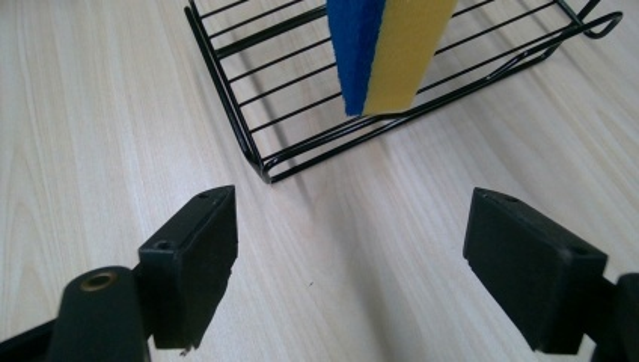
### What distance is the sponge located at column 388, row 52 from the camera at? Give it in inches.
4.9 in

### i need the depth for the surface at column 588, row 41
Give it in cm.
21.5 cm

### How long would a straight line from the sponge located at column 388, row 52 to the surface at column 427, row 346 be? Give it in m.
0.143 m

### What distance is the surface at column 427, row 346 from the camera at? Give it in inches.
6.5 in

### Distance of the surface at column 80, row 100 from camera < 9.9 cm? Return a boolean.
false

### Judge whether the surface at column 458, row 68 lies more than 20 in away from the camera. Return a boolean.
false

